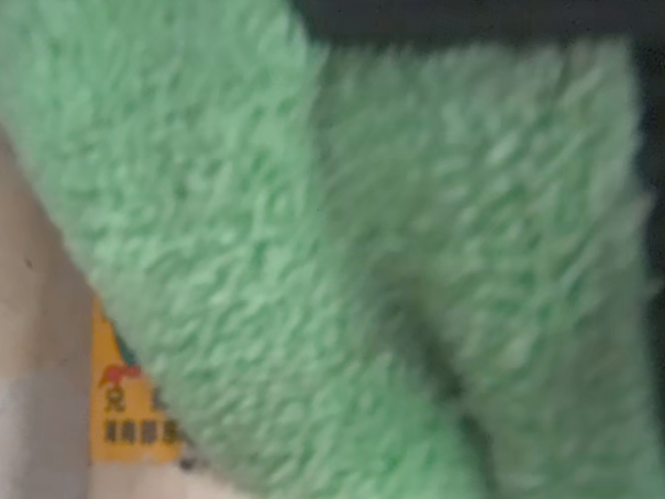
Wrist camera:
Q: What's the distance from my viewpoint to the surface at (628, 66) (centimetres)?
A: 5.8 centimetres
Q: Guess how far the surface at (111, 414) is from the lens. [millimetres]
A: 69 millimetres
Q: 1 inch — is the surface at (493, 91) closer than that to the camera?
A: No
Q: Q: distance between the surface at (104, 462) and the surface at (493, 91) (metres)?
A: 0.050 metres
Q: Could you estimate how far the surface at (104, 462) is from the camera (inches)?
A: 2.7 inches
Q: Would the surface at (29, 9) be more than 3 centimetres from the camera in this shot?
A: Yes
